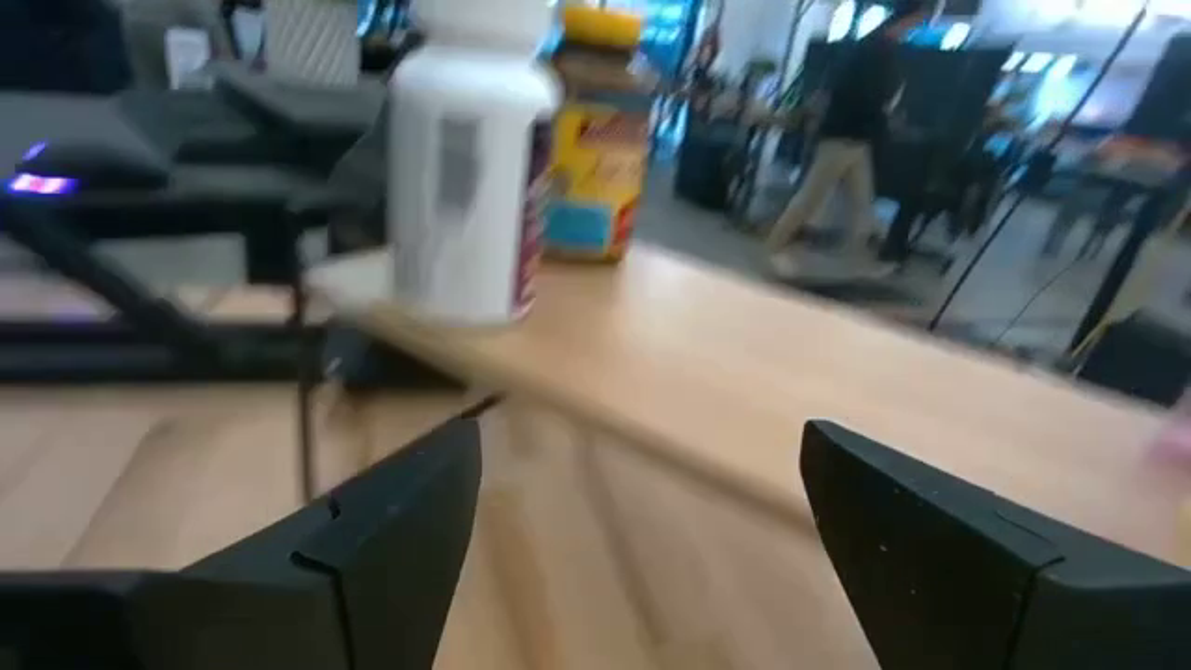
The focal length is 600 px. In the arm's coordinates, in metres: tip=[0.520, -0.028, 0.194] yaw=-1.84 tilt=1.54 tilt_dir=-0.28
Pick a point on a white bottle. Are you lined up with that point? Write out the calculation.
White bottle: pixel (464, 168)
Spot straight below the gripper: below the image
Offset right in the image ≈ -0.060 m
Offset up in the image ≈ 0.127 m
Image right, in the arm's axes = (cos(yaw), sin(yaw)) = (cos(-1.84), sin(-1.84)) = (-0.266, -0.964)
Image up, in the arm's axes = (-sin(yaw), cos(yaw)) = (0.964, -0.266)
Move = offset right × image right + offset up × image up = -0.060 × (-0.266, -0.964) + 0.127 × (0.964, -0.266) = (0.138, 0.024) m
New position = tip + move = (0.520, -0.028) + (0.138, 0.024) = (0.658, -0.004) m
Length of the move = √(0.138² + 0.024²) = 0.140 m
Lined up (within 0.02 m)? 0.140 ≥ 0.02, so no
